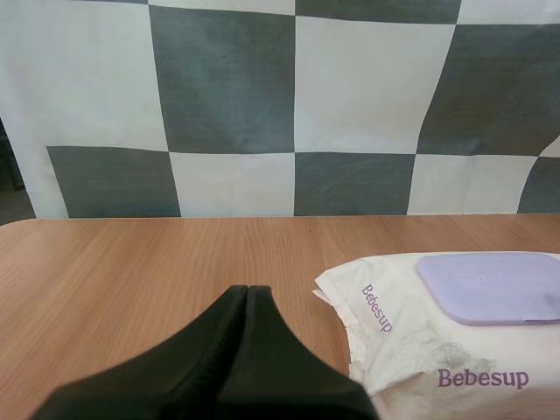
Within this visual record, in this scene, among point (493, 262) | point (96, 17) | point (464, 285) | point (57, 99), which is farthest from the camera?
point (57, 99)

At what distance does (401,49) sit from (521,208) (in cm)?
28.6

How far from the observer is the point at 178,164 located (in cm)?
41.3

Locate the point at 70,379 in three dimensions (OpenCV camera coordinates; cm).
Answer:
(-15.5, 12.2, 24.2)

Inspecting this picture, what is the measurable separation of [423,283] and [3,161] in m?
2.886

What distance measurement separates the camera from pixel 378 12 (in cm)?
32.7

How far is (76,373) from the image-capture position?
24.6cm

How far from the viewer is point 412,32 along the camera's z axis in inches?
13.11

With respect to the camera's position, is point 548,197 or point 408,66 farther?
point 548,197

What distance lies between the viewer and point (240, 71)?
0.363 m

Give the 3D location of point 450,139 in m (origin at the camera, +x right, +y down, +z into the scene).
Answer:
(0.200, -0.085, 0.413)

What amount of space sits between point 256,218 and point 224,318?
1.114 feet

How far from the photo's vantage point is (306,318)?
11.39 inches

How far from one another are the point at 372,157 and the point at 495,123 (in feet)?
0.481

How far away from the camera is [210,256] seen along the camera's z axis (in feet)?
1.195

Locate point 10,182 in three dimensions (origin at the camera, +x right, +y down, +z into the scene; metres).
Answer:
(-1.750, -0.171, 2.133)

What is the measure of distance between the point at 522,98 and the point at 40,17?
1.687 feet

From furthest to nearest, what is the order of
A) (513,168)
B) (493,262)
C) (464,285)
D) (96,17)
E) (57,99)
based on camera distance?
(513,168) → (57,99) → (96,17) → (493,262) → (464,285)

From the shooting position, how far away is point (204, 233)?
1.326ft

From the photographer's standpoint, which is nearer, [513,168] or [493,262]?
[493,262]

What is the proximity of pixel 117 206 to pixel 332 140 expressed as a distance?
287 millimetres

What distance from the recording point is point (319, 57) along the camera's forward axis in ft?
1.170

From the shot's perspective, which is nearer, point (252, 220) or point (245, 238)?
point (245, 238)
